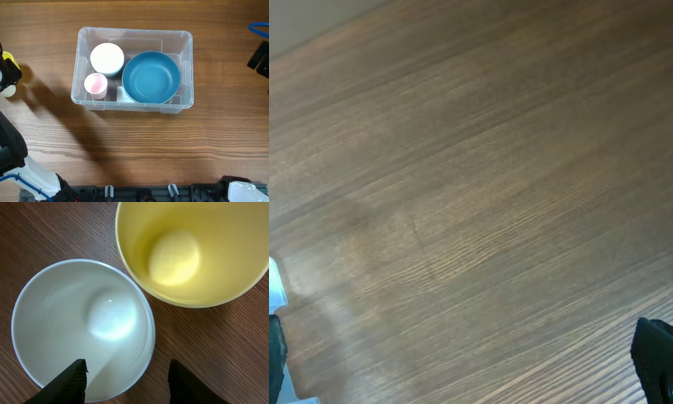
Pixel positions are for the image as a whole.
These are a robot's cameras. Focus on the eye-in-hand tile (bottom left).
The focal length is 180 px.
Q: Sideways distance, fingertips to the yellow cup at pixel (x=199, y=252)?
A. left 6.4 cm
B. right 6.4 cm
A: B. right 6.4 cm
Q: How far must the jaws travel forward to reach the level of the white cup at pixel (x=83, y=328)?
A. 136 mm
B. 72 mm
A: B. 72 mm
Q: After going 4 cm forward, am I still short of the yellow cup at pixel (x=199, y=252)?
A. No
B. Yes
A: B. Yes
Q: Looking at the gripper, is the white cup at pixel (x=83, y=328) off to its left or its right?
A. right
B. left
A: B. left
